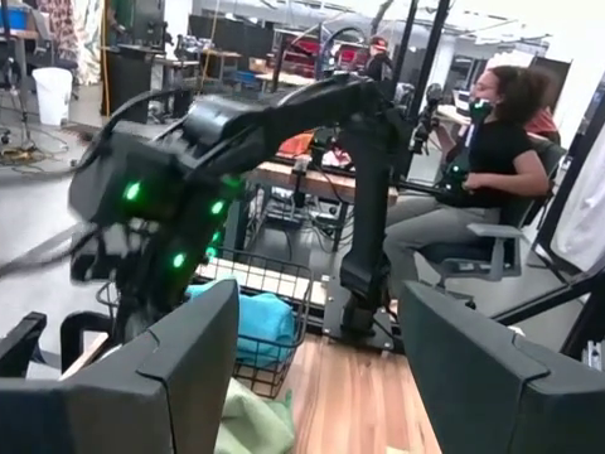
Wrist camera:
Query: The point at (485, 163) is how far from pixel (53, 76), in feet?
Result: 15.8 ft.
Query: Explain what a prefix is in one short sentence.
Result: A prefix is a group of letters added to the start of a word to change its meaning.
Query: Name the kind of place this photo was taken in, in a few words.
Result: A robotics lab or workshop
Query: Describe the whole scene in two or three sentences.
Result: A black robot arm with glowing green lights reaches over a wooden tabletop, where a black wire basket holds a bright blue cloth and a pale green cloth lies nearby. Dark gripper fingers frame the bottom of the view. Behind the table, a person in a black top sits in an office chair, and the large room beyond has workbenches and equipment.
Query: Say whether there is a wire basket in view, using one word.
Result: Yes
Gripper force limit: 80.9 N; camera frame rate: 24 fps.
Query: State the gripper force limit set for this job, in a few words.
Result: 80.9 N
